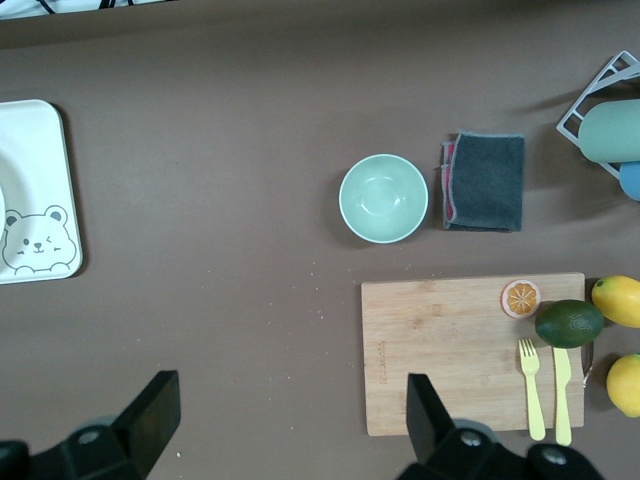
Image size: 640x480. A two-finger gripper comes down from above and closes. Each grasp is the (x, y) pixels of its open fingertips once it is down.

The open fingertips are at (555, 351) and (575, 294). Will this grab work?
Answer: Yes

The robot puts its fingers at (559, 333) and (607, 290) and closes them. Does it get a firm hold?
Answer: No

